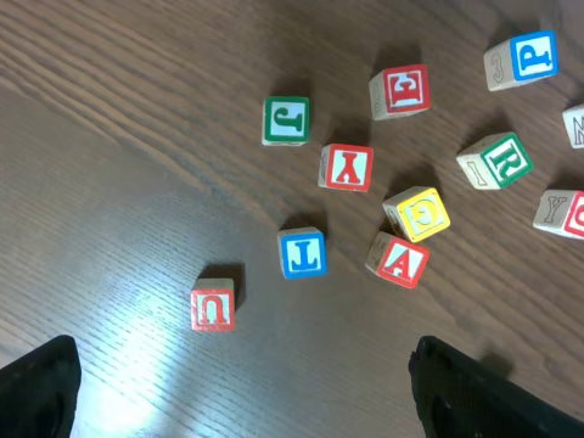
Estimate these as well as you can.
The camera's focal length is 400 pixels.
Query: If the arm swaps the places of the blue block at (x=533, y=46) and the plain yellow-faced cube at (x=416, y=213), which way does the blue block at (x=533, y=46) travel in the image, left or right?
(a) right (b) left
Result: b
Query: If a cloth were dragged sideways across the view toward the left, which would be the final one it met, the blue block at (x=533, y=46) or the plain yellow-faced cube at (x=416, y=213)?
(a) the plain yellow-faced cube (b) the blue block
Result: a
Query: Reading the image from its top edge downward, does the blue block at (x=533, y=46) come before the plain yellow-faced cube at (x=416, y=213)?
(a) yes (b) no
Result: a
